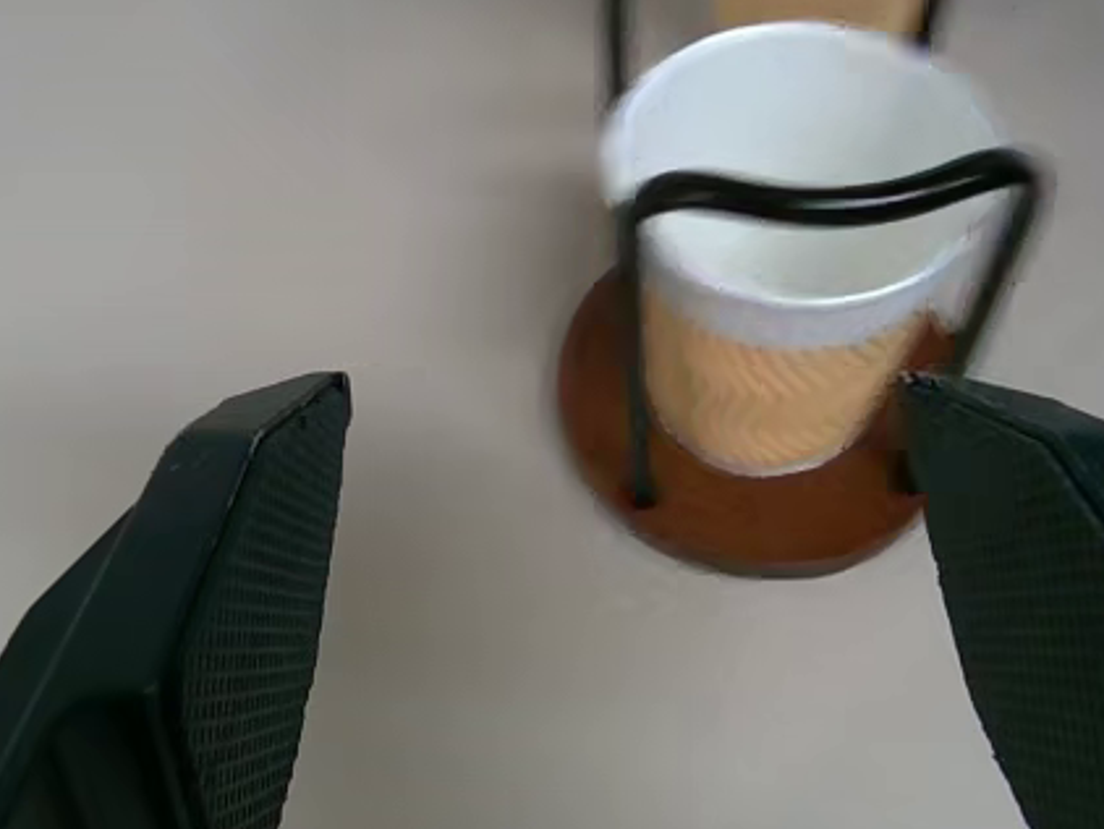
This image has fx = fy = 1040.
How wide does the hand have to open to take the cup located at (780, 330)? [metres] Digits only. 0.078
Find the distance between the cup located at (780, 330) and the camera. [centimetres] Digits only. 20.3
